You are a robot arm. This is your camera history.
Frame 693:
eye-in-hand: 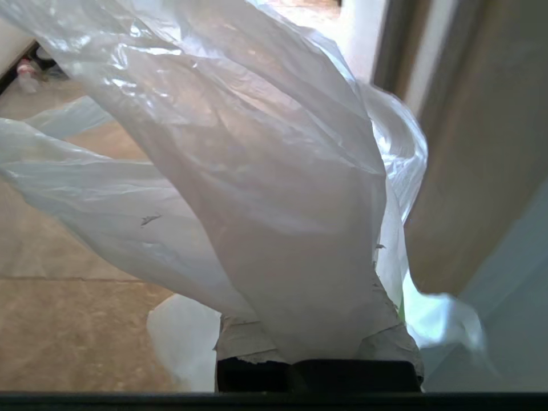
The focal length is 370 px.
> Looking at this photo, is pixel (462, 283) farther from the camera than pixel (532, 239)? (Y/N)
Y
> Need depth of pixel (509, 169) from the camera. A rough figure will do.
Roughly 0.22 m.
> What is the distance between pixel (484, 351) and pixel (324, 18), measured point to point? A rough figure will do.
It's about 1.64 m.
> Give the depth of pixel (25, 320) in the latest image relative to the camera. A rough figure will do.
Estimated at 0.77 m.
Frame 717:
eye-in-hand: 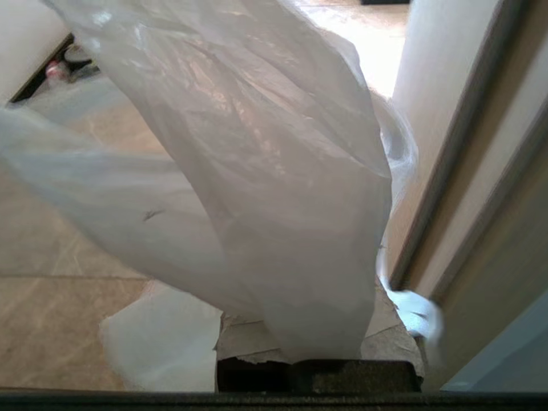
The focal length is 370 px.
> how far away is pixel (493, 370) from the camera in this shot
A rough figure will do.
Maybe 0.49 m.
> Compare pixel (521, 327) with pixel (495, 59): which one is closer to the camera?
Looks like pixel (495, 59).
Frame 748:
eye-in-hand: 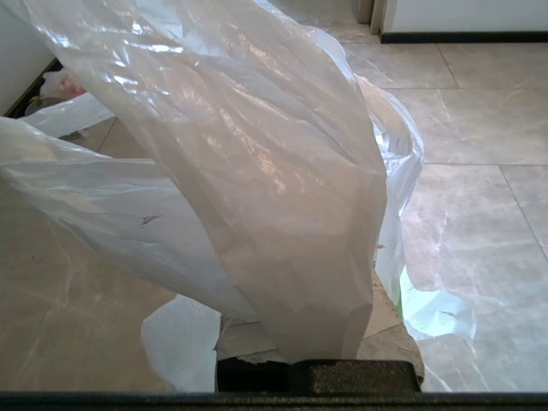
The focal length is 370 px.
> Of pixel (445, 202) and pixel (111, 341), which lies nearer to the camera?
Closer: pixel (111, 341)
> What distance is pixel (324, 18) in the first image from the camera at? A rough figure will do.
Somewhere near 1.68 m.
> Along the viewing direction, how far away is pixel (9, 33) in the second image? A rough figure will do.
About 1.30 m from the camera.
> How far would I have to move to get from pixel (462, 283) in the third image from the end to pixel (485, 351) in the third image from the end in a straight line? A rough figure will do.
That's roughly 0.11 m.
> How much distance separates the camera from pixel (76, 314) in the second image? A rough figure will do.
Pixel (76, 314) in the second image sits about 0.79 m away.
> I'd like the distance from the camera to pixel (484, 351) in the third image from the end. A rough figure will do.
It's roughly 0.38 m from the lens.
